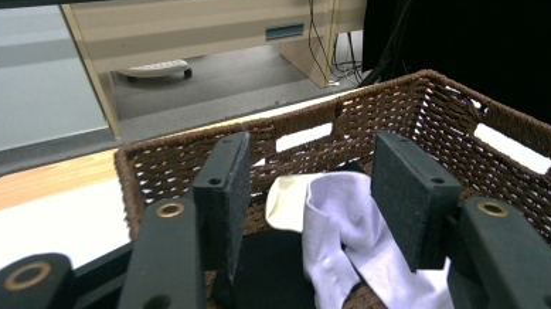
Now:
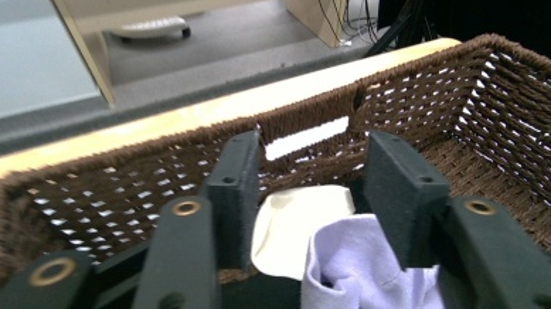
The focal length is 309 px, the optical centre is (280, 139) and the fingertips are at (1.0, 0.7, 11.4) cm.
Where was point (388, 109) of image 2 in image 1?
[360, 119]
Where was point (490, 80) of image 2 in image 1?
[431, 100]
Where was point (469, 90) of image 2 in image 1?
[418, 108]
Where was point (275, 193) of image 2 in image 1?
[281, 176]
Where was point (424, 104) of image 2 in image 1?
[385, 117]
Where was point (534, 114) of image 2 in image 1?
[458, 122]
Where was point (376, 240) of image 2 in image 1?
[348, 189]
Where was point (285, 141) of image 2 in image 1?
[289, 137]
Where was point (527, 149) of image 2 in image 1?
[458, 148]
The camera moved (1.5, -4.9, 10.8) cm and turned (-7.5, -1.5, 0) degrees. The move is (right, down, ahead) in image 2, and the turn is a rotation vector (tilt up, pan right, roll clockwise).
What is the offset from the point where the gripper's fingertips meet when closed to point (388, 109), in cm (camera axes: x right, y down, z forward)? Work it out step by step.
In image 1: (360, 119)
Lens distortion: small
Corrected for the turn = (360, 119) rotated by (7.5, 1.5, 0) degrees = (370, 77)
Disparity in y = 77 - 109 = -32 px
Pixels from centre = 77 - 139 = -62 px
Depth = (focal length × move down - pixels from centre × move ahead) / disparity = (309 × (-4.9) - (-62) × 10.8) / (-32) = (-1514.1 - (-669.6)) / (-32) = -844.5 / (-32) = 26.4 cm
Right of the camera = (x - centre x) × depth / focal length = (388 - 280) × 26.4 / 309 = 9.2 cm
Down from the camera = (y - centre y) × depth / focal length = (109 - 139) × 26.4 / 309 = -2.6 cm
Offset = (right, down, depth) - fingertips = (9.2, -2.6, 26.4) - (1.0, 0.7, 11.4) = (8.2, -3.3, 15.0) cm
Is that point where the fingertips would close? no
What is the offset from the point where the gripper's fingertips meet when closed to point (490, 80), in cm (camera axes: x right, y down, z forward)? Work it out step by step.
In image 1: (431, 100)
Lens distortion: small
Corrected for the turn = (431, 100) rotated by (7.5, 1.5, 0) degrees = (445, 57)
Disparity in x = 445 - 490 = -45 px
Pixels from centre = 445 - 280 = 165 px
Depth = (focal length × move right - pixels from centre × move ahead) / disparity = (309 × 1.5 - 165 × 10.8) / (-45) = (463.5 - 1782) / (-45) = -1318.5 / (-45) = 29.3 cm
Right of the camera ≈ 20.2 cm
Down from the camera ≈ -5.7 cm
Offset = (right, down, depth) - fingertips = (20.2, -5.7, 29.3) - (1.0, 0.7, 11.4) = (19.2, -6.4, 17.9) cm
Is that point where the fingertips would close? no
